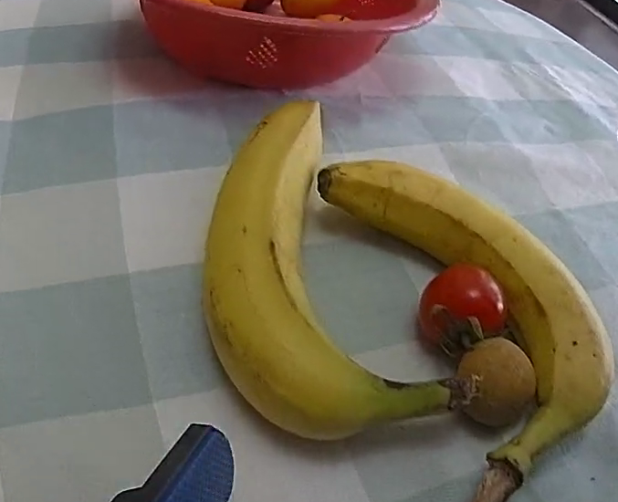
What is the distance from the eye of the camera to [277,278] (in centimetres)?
17.8

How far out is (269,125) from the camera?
243mm

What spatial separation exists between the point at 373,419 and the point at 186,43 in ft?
0.71

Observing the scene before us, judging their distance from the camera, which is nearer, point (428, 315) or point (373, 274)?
point (428, 315)

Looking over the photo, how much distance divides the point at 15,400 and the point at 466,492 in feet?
0.50

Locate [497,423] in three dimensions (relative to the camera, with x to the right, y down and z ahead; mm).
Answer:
(62, 59, 177)

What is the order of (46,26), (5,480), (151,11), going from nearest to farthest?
(5,480)
(151,11)
(46,26)

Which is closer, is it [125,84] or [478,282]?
[478,282]

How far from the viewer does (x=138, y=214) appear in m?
0.23

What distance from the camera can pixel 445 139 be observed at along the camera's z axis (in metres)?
0.31

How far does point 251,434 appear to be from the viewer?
172mm

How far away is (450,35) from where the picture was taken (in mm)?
427

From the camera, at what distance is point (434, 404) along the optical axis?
0.17 m

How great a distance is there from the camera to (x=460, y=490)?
16.7 centimetres

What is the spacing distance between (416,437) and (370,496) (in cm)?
2.8

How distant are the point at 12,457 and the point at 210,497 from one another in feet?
0.28

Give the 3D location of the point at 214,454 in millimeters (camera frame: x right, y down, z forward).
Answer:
(-21, 42, 112)

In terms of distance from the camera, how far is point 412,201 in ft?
0.74

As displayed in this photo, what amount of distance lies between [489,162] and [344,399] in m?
0.20

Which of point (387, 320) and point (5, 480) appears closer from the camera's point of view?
point (5, 480)

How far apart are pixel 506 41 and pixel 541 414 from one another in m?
0.38

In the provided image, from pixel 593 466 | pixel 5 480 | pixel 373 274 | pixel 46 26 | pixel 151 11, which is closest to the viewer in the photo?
pixel 5 480

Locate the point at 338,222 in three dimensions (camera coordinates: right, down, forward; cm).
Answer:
(1.3, -1.3, 24.7)
